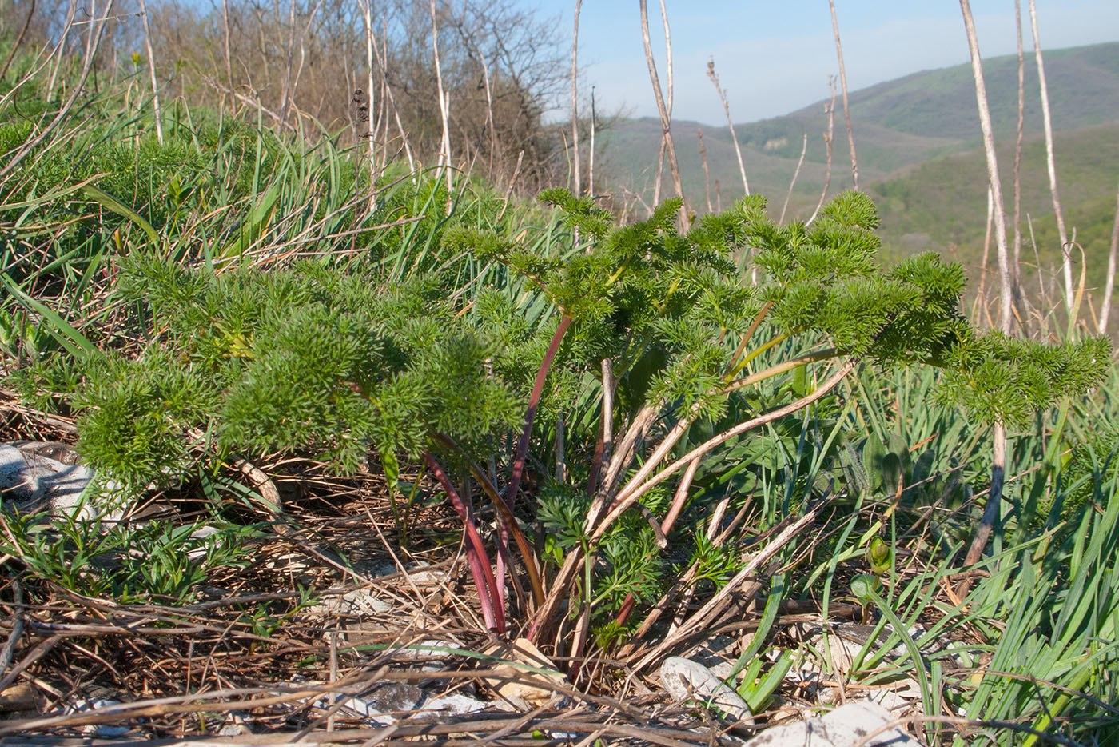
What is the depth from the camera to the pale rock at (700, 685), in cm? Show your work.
Opposite edges: (660, 676), (745, 702)
Real size across the view ≈ 16.9 cm
Size in pixels = √((745 − 660)² + (702 − 676)²) = 89 px
Focal length ≈ 720 px
Distance from the camera = focal length × real size ÷ size in pixels = 720 × 16.9 ÷ 89 = 136.7 cm
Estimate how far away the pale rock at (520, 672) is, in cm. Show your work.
Opposite edges: (492, 647), (547, 698)
Real size across the view ≈ 13.6 cm
Size in pixels = √((547 − 492)² + (698 − 647)²) = 75 px
Distance from the camera = focal length × real size ÷ size in pixels = 720 × 13.6 ÷ 75 = 130.6 cm
